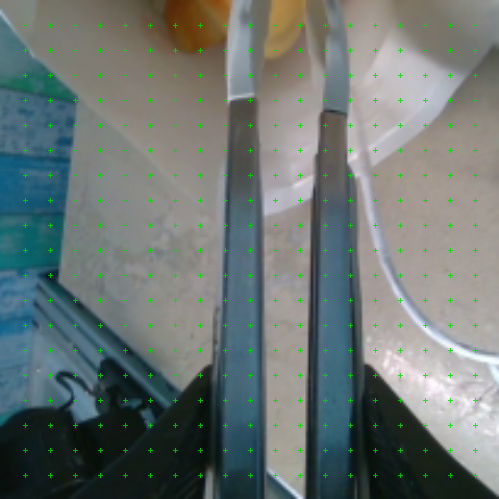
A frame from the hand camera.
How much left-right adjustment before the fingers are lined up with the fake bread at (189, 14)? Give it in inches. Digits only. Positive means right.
-2.1
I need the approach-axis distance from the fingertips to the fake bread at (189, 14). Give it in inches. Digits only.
7.5
